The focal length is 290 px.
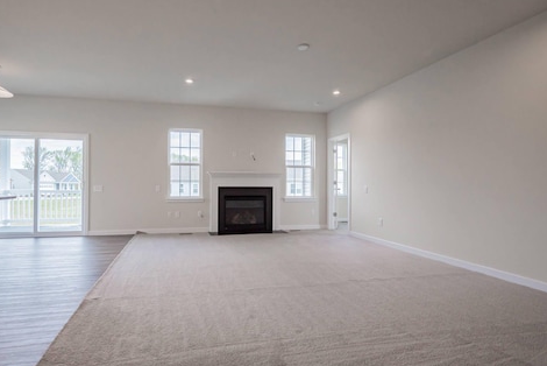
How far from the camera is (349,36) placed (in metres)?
3.58

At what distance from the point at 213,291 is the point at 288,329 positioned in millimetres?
951

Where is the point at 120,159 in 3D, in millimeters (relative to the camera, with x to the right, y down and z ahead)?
(-3265, -506, 5732)

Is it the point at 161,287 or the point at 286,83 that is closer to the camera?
the point at 161,287

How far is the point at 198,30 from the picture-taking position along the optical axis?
10.5 ft

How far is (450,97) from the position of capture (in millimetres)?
4314

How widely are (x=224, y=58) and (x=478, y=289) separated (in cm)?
403

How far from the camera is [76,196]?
556cm

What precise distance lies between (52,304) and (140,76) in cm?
354

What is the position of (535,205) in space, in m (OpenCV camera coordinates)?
(2.69, 0.24, 3.45)

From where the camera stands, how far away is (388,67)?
462 cm

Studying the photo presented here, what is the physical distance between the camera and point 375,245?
17.9ft

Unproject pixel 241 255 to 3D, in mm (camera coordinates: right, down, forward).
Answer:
(-510, 1078, 4279)

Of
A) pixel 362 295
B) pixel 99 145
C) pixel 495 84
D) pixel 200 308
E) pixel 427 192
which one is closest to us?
pixel 200 308

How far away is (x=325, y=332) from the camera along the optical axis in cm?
216

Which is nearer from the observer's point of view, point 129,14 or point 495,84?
point 129,14

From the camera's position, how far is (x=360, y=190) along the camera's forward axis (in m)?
6.15

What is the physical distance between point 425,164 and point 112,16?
4.59m

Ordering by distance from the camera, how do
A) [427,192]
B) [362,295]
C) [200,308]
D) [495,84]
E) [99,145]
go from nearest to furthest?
[200,308], [362,295], [495,84], [427,192], [99,145]

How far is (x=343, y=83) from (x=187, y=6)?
3211 millimetres

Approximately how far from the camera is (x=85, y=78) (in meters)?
4.45

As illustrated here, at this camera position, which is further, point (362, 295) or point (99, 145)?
point (99, 145)

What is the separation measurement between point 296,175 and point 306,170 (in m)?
0.30
